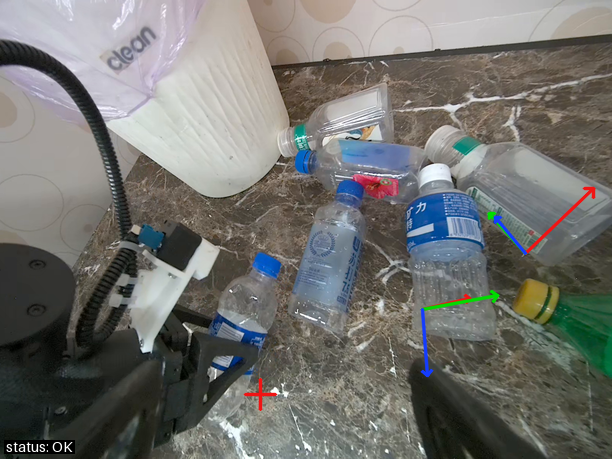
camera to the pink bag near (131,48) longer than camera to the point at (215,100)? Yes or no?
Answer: No.
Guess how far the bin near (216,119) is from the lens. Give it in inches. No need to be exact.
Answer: 12
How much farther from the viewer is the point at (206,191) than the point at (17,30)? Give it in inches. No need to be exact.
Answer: 9
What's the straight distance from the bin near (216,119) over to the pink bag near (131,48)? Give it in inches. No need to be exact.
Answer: 4
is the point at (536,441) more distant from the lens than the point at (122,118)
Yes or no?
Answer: No.
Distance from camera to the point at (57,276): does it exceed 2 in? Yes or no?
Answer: Yes.
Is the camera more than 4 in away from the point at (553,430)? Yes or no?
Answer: Yes.
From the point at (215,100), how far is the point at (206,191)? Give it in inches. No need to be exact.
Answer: 6
